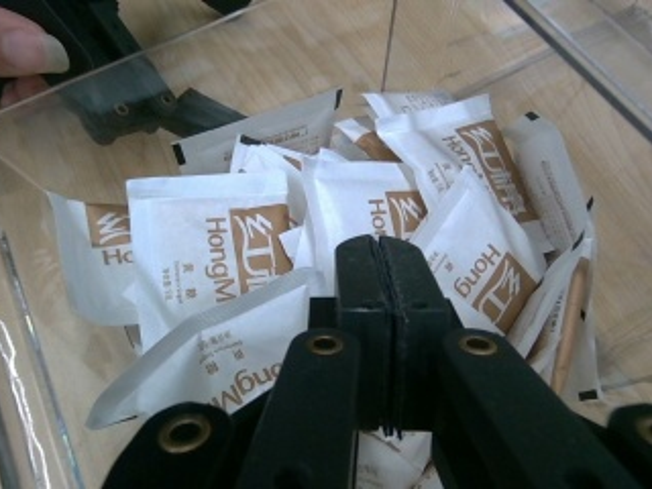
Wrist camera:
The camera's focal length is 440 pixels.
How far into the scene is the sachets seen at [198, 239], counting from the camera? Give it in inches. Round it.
approximately 5 inches
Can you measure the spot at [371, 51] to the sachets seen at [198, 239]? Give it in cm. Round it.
approximately 18 centimeters
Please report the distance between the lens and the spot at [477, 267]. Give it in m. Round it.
approximately 0.14 meters
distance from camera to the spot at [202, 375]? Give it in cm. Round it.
approximately 11 centimeters
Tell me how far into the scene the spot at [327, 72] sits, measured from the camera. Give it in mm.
approximately 252 millimeters
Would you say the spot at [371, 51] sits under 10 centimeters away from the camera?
no
